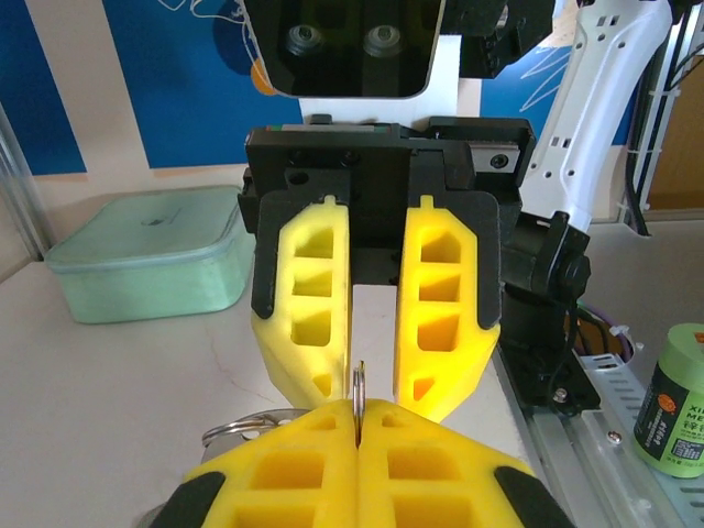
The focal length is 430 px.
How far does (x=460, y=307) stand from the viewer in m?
0.112

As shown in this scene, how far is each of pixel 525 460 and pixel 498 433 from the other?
2.9cm

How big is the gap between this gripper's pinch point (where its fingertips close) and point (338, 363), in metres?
0.020

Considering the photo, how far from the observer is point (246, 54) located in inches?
25.04

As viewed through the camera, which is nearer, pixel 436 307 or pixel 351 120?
pixel 436 307

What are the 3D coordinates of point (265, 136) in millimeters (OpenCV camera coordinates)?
(-28, -40, 138)

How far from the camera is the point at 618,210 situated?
0.700 metres

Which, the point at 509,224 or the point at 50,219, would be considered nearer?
the point at 509,224

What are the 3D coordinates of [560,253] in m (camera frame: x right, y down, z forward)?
(0.178, -0.008, 0.370)

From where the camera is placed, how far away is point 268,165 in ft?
0.458

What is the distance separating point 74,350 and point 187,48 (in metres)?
0.447

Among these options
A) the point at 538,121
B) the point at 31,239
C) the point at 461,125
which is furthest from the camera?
the point at 31,239

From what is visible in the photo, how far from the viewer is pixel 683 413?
0.962 ft

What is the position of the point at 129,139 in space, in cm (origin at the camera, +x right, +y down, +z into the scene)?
(-36.4, -20.3, 70.0)

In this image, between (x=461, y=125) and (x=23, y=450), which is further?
(x=23, y=450)

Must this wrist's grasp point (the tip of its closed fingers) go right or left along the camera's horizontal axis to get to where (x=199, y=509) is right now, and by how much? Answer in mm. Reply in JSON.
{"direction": "left", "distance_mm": 22}

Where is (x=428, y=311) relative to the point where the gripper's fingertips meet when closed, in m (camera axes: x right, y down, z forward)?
(0.018, -0.022, 0.019)

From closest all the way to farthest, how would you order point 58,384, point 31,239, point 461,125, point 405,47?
1. point 405,47
2. point 461,125
3. point 58,384
4. point 31,239

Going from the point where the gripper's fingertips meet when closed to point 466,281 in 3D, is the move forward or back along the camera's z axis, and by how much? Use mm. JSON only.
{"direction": "forward", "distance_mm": 21}

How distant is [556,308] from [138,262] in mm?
457

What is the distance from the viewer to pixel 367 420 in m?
0.080

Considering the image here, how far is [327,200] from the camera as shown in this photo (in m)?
0.129

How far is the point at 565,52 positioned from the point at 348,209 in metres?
0.634

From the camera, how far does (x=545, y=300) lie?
0.399m

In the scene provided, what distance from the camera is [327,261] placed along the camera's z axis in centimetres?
12.0

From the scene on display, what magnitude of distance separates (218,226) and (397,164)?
0.480 metres
